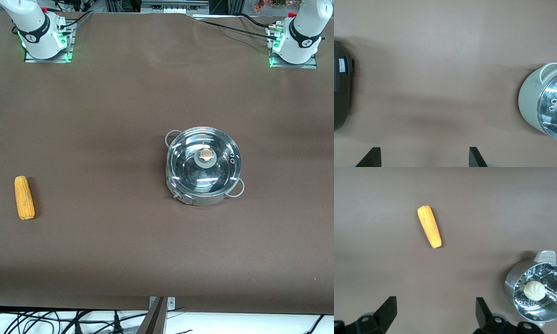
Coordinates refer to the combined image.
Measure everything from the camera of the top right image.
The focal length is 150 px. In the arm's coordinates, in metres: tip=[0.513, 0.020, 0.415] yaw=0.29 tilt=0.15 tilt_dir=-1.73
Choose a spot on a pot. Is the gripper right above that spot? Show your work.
Pot: at (530, 100)
Where the gripper would land: (438, 86)
Gap right in the image ≈ 0.295 m
Gap up in the image ≈ -0.034 m
Image right, in the arm's axes = (cos(yaw), sin(yaw)) = (cos(0.29), sin(0.29)) = (0.958, 0.286)
Image up, in the arm's axes = (-sin(yaw), cos(yaw)) = (-0.286, 0.958)
Move = gap right × image right + gap up × image up = 0.295 × (0.958, 0.286) + (-0.034) × (-0.286, 0.958) = (0.292, 0.052) m
New position = tip + move = (0.513, 0.020) + (0.292, 0.052) = (0.805, 0.072) m
Distance to move = √(0.292² + 0.052²) = 0.297 m
Lined up (within 0.02 m)? 0.297 ≥ 0.02, so no
